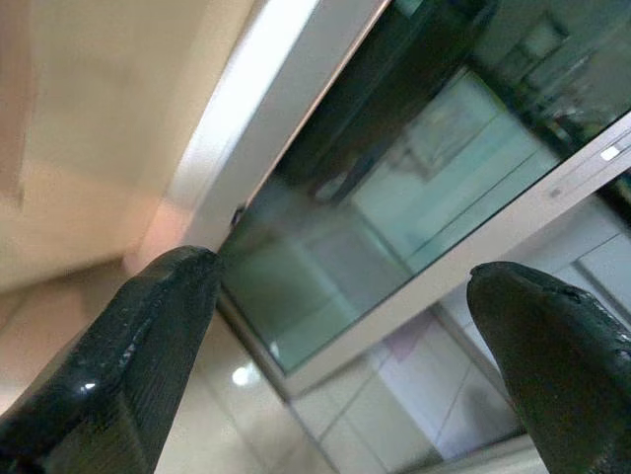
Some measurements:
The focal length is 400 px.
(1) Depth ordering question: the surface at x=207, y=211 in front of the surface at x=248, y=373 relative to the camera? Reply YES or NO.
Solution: YES
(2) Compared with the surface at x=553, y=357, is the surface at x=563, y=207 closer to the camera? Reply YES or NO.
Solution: NO
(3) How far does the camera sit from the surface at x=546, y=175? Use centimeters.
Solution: 58.2 centimeters
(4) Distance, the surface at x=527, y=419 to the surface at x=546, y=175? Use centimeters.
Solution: 59.3 centimeters
